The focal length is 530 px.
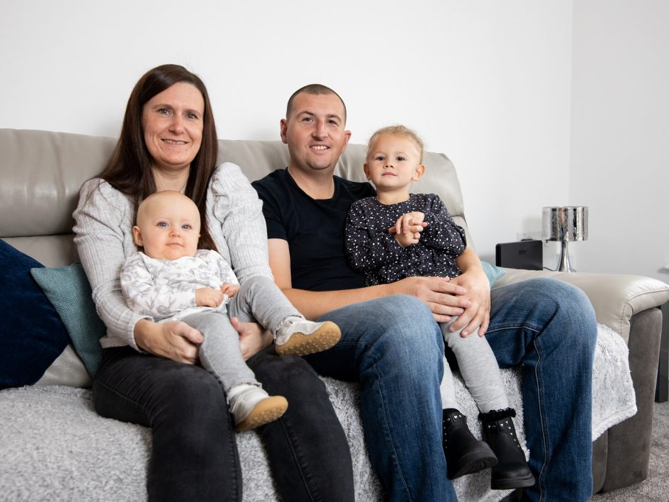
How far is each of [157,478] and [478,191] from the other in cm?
245

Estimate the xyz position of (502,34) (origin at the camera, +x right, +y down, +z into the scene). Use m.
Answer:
(0.95, -1.23, 2.95)

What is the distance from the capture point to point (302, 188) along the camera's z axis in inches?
67.1

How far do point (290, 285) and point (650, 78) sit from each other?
2489 mm

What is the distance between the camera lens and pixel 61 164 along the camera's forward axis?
148 centimetres

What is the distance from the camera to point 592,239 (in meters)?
3.16

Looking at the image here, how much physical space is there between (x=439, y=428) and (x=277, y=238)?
0.73 meters

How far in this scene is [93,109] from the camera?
5.93 feet

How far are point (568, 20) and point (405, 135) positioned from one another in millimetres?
2249

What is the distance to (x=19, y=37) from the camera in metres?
1.66

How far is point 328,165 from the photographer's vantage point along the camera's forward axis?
169cm

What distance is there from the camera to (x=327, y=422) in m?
0.98

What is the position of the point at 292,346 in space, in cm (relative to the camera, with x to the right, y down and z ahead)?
(-8, 19, 103)

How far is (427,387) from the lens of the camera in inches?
40.6

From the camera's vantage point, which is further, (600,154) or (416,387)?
(600,154)

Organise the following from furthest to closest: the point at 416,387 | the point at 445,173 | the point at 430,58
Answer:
1. the point at 430,58
2. the point at 445,173
3. the point at 416,387

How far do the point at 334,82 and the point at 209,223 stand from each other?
122cm

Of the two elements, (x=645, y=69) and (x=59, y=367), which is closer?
(x=59, y=367)

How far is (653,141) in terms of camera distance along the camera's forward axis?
2.82m

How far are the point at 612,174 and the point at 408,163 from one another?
198 cm

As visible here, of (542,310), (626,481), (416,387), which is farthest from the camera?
(626,481)

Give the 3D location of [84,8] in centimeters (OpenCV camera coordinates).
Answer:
(-82, -79, 175)

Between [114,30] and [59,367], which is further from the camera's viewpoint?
[114,30]
